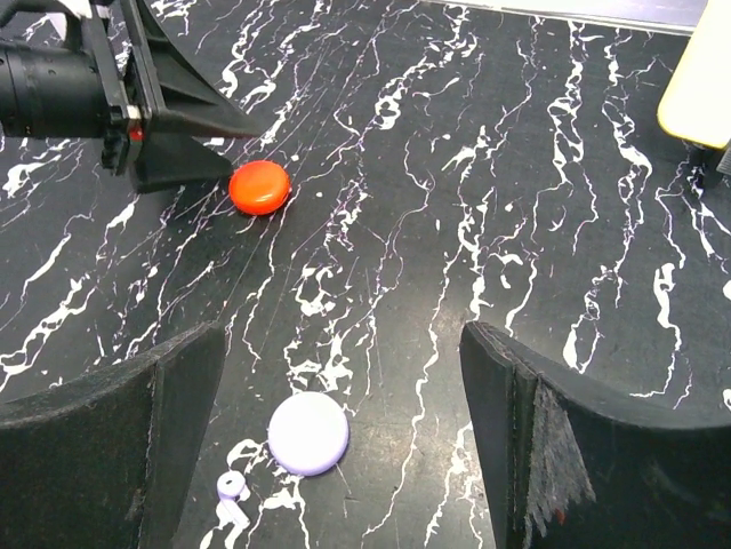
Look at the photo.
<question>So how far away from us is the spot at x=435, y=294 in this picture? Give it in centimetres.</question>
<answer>32.8cm</answer>
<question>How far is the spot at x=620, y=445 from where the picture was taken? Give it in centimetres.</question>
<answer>6.1cm</answer>
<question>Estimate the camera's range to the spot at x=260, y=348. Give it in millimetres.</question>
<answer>318mm</answer>
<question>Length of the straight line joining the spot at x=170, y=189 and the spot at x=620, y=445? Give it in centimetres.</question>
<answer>40.3cm</answer>
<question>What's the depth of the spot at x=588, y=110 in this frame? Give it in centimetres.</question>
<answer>40.4cm</answer>
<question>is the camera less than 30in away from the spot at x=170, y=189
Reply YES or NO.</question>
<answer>YES</answer>
